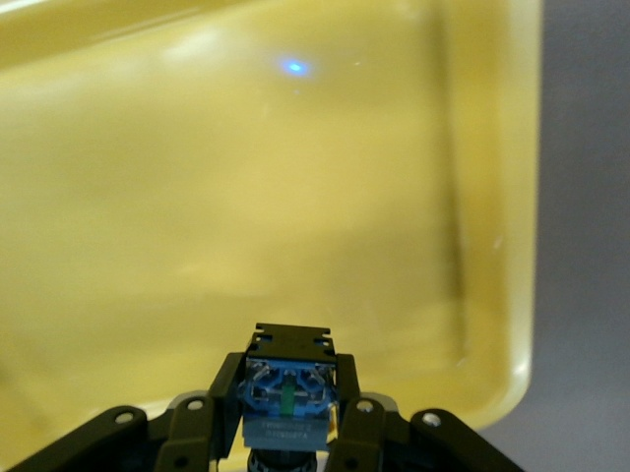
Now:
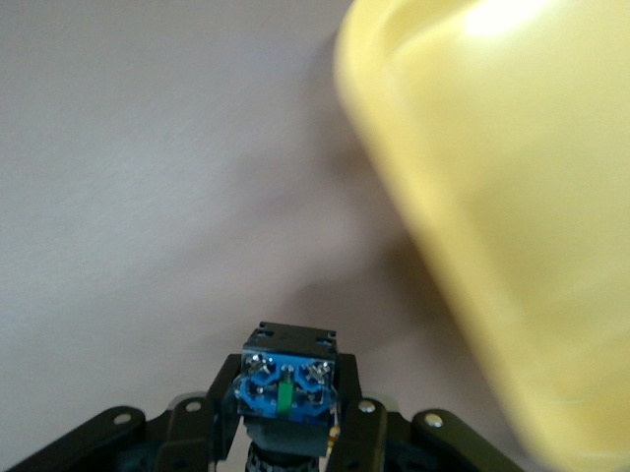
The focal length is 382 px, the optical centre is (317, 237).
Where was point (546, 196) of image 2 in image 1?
[11, 289]
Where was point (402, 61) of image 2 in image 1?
out of view
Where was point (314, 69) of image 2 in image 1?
out of view
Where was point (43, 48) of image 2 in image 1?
out of view
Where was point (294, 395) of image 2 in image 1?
moved
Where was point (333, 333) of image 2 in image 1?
moved
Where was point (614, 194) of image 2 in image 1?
[78, 301]
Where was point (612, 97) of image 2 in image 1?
[64, 226]
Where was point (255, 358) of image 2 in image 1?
moved
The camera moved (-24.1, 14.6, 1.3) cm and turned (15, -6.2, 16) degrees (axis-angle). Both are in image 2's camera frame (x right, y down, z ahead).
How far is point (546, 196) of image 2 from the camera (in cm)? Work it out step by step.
In image 1: (11, 289)
Lens distortion: small
Corrected for the turn = (11, 289) rotated by (-15, 6.2, -16) degrees = (87, 469)
Parallax in x = 87 - 546 = -459 px
Pixels from centre = 87 - 317 = -230 px
Depth = (focal length * move right - pixels from centre * move ahead) / parallax = (382 * (-24.1) - (-230) * 1.3) / (-459) = (-9206.2 - (-299)) / (-459) = -8907.2 / (-459) = 19.4 cm
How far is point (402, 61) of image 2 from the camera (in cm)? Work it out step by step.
In image 1: out of view, so can't triangulate
Estimated depth ~ 17.8 cm
